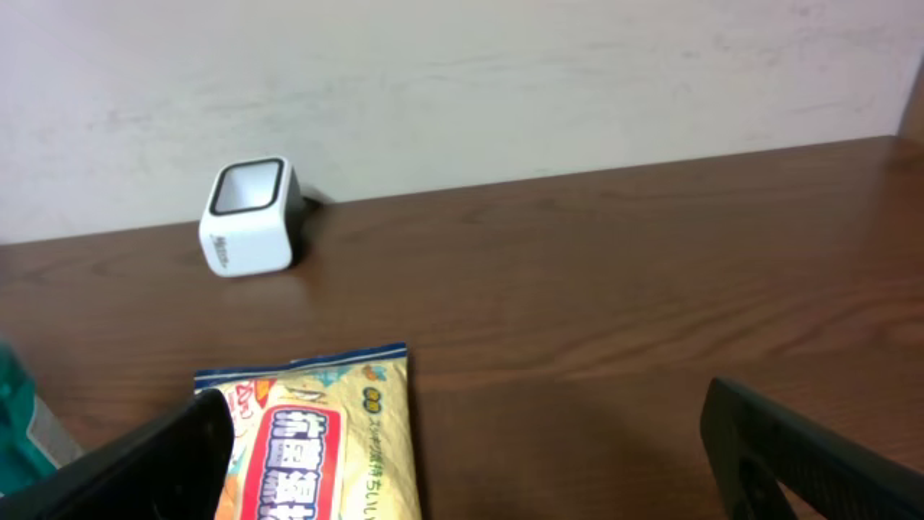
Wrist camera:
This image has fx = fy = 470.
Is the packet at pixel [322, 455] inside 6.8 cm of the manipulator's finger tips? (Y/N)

N

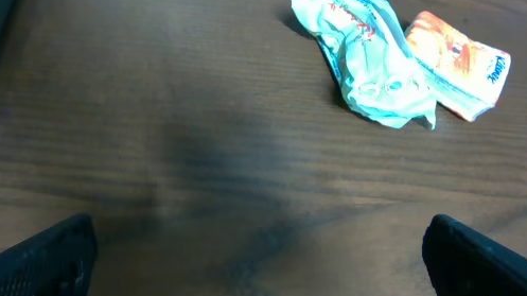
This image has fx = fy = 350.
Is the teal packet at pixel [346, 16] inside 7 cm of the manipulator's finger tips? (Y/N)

N

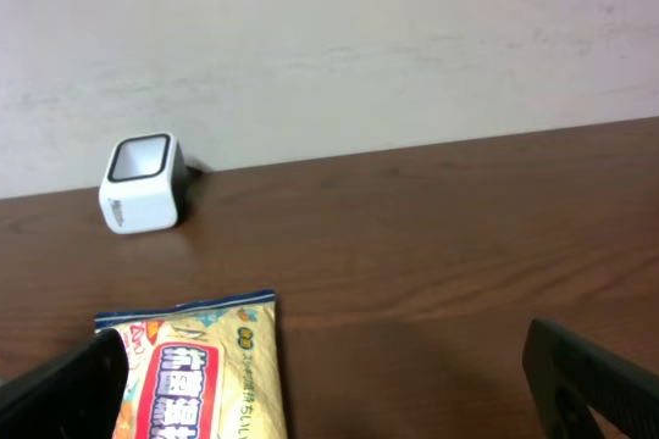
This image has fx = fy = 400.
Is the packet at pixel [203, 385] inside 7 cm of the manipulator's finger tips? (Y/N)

N

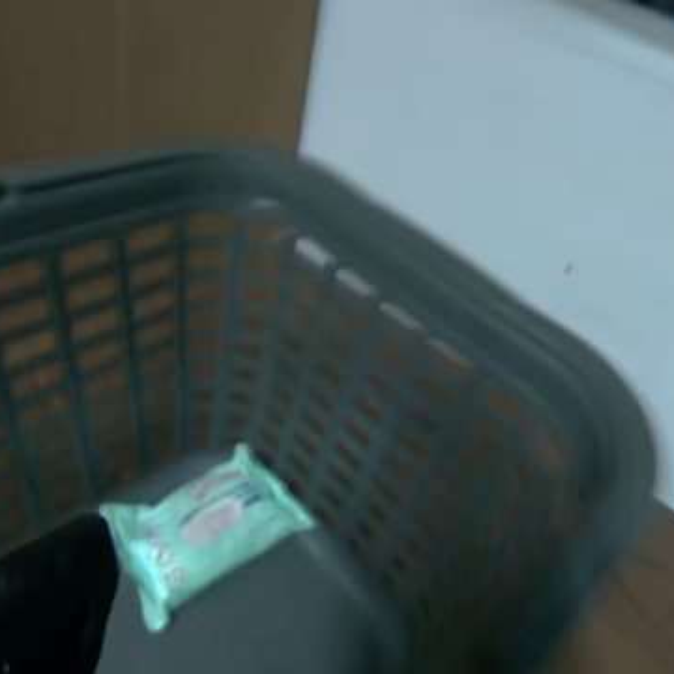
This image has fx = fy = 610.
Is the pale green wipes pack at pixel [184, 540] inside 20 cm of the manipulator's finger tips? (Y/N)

N

